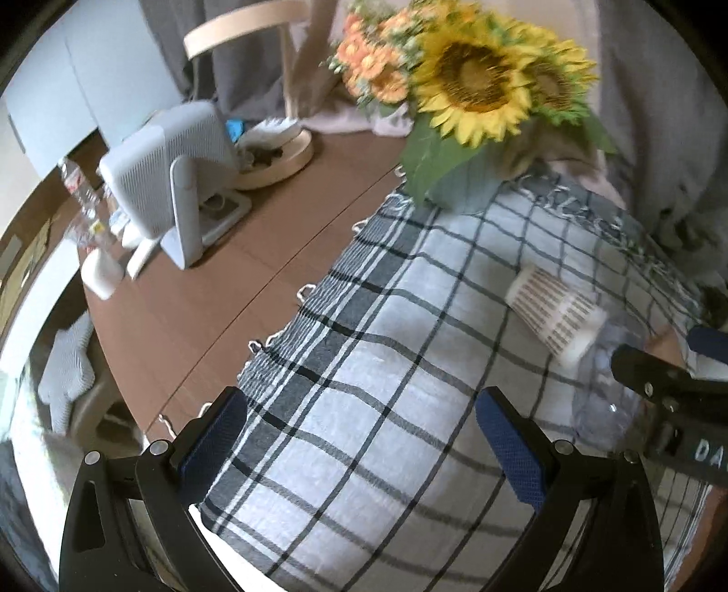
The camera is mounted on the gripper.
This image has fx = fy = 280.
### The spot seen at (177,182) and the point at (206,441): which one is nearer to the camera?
The point at (206,441) is closer.

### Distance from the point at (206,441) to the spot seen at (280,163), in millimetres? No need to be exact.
Straight line: 416 millimetres.

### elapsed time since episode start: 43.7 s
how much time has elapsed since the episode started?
43.7 s

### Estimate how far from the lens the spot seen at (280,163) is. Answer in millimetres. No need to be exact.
The camera is 381 millimetres from the spot seen at (280,163).

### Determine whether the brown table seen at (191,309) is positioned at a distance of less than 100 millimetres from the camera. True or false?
false

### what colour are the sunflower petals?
bright yellow

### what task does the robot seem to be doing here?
It seems to be reaching over a table to pick up or move the cups lying on the cloth.

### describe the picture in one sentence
A wrist camera view of black gripper jaws over a brown table with a checked cloth, a bunch of flowers including sunflowers, cups lying on their side and a light grey device on a stand.

